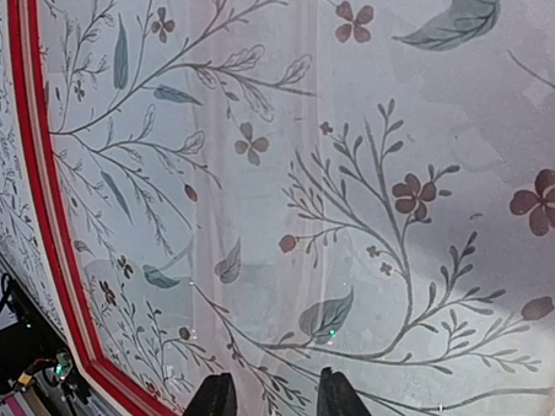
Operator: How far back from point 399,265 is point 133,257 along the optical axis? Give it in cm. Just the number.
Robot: 10.2
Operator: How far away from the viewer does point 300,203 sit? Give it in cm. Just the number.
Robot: 13.4
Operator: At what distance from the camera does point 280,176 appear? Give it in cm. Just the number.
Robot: 13.6
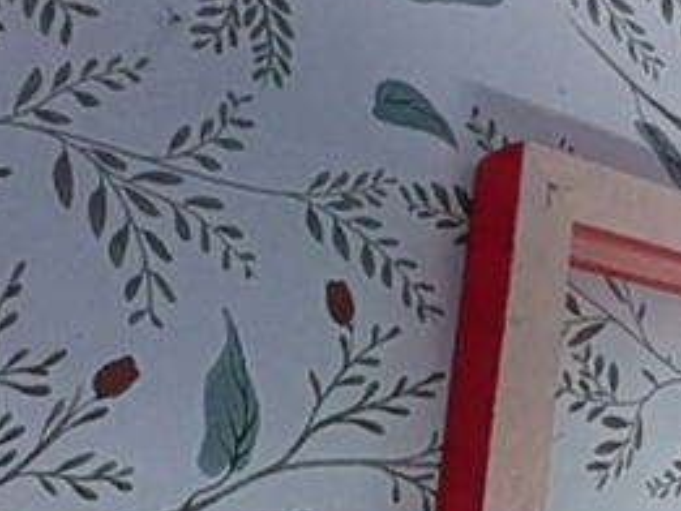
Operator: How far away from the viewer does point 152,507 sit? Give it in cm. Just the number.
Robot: 16.9
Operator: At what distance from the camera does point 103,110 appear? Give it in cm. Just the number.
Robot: 17.7
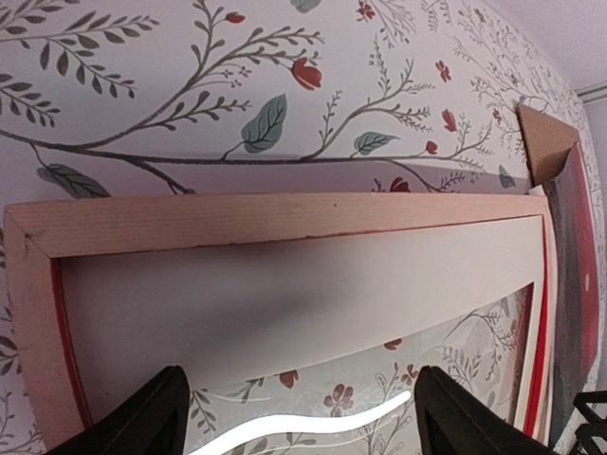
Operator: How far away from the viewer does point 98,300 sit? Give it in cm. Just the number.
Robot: 8.3
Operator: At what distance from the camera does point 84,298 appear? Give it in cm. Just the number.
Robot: 8.0
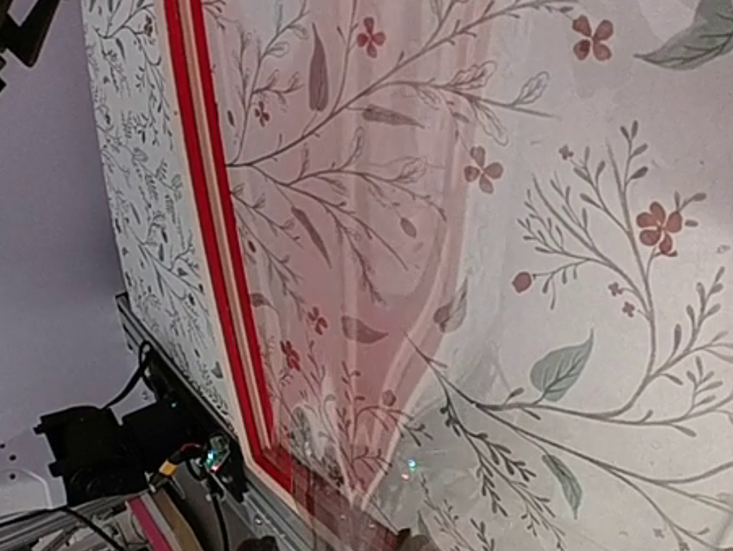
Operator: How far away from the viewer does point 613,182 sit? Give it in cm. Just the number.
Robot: 13.2
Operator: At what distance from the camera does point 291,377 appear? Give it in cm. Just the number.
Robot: 31.5
